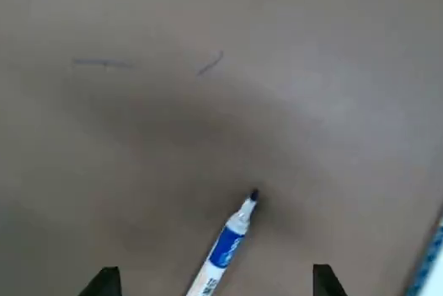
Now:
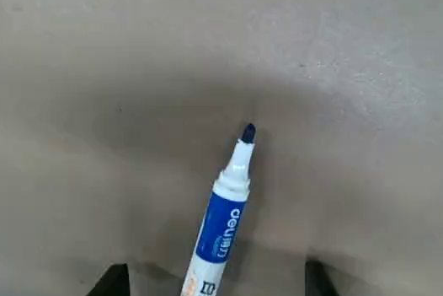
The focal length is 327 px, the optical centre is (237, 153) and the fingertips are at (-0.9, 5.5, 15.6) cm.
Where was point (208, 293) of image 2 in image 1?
[211, 285]
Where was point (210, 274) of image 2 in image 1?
[215, 274]
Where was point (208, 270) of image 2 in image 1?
[214, 271]
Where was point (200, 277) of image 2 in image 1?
[208, 275]
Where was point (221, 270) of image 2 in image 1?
[222, 272]
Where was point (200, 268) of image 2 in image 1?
[209, 269]
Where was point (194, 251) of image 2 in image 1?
[207, 259]
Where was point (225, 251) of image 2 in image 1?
[227, 262]
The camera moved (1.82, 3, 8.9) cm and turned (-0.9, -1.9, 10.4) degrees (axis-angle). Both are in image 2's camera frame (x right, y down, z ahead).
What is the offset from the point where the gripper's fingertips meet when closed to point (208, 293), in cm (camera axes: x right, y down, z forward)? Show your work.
In image 1: (211, 285)
Lens distortion: small
Corrected for the turn = (211, 285) rotated by (0.9, 1.9, -10.4) degrees = (246, 281)
Disparity in x = 246 − 208 = 38 px
Pixels from centre = 246 − 237 = 9 px
Depth = (focal length × move right − pixels from centre × move ahead) ÷ disparity = (327 × 1.82 − 9 × 8.9) ÷ 38 = (595.14 − 80.1) ÷ 38 = 515.04 ÷ 38 = 13.6 cm
Right of the camera = (x − centre x) × depth ÷ focal length = (208 − 237) × 13.6 ÷ 327 = -1.2 cm
Down from the camera = (y − centre y) × depth ÷ focal length = (293 − 153) × 13.6 ÷ 327 = 5.8 cm
From the fingertips = (right, down, depth) − fingertips = (-1.2, 5.8, 13.6) − (-0.9, 5.5, 15.6) = (-0.3, 0.3, -2.0) cm
Would the fingertips close on that exact spot? yes
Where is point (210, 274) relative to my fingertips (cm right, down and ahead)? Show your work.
In image 1: (215, 274)
Lens distortion: small
Corrected for the turn = (215, 274) rotated by (0.9, 1.9, -10.4) degrees = (247, 269)
Disparity in x = 247 − 210 = 37 px
Pixels from centre = 247 − 237 = 10 px
Depth = (focal length × move right − pixels from centre × move ahead) ÷ disparity = (327 × 1.82 − 10 × 8.9) ÷ 37 = (595.14 − 89) ÷ 37 = 506.14 ÷ 37 = 13.7 cm
Right of the camera = (x − centre x) × depth ÷ focal length = (210 − 237) × 13.7 ÷ 327 = -1.1 cm
Down from the camera = (y − centre y) × depth ÷ focal length = (274 − 153) × 13.7 ÷ 327 = 5.1 cm
From the fingertips = (right, down, depth) − fingertips = (-1.1, 5.1, 13.7) − (-0.9, 5.5, 15.6) = (-0.2, -0.4, -1.9) cm
Would the fingertips close on that exact spot? yes
